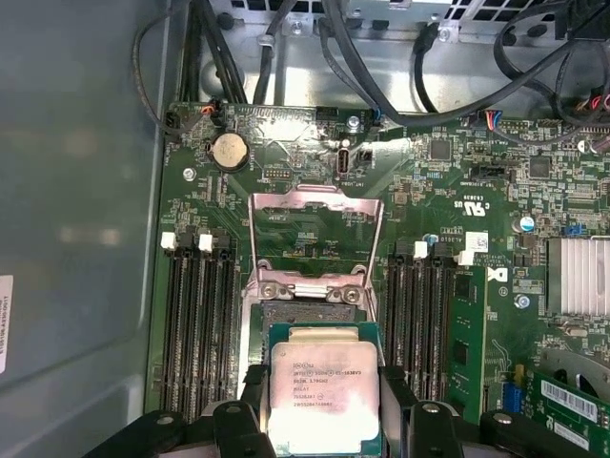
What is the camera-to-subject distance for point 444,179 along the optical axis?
8.65 inches

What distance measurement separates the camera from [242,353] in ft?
0.696

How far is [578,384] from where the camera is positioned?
6.48 inches

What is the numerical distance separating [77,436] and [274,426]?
85 mm

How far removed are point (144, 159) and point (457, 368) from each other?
0.200 m

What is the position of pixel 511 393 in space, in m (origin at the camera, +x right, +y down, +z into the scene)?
(0.113, 0.087, 0.203)

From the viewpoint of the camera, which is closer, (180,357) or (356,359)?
(356,359)

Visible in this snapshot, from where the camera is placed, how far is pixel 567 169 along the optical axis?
219 mm

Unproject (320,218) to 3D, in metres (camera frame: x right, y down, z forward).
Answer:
(0.010, -0.009, 0.219)

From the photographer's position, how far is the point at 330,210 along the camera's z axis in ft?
0.719

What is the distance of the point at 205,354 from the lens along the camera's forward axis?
21.2 cm

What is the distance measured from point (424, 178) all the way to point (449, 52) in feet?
0.291

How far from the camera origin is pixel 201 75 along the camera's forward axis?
242 millimetres

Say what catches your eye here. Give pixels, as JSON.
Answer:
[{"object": "cpu cover", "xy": [315, 203]}]

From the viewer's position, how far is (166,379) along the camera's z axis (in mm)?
212

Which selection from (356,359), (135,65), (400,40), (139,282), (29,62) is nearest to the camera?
(29,62)

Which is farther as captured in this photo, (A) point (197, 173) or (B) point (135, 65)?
(A) point (197, 173)

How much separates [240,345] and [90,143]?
0.418ft
